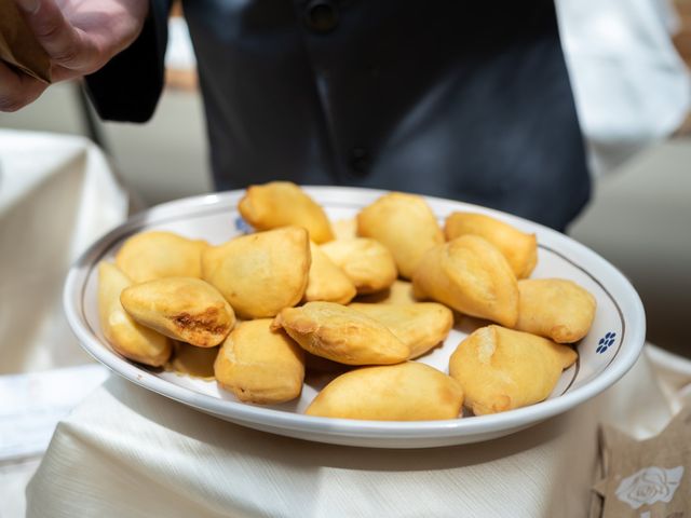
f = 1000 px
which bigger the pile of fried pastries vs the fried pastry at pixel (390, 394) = The pile of fried pastries
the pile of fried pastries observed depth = 63.5 cm
